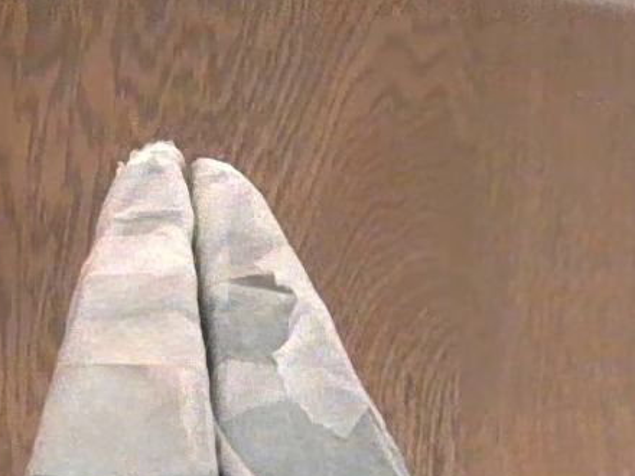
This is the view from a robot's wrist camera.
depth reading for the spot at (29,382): 63.6 centimeters
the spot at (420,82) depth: 74.3 centimeters
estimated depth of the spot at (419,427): 70.9 centimeters
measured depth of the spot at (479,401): 72.5 centimeters
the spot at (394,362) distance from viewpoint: 71.1 centimeters
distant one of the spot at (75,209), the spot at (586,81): the spot at (586,81)
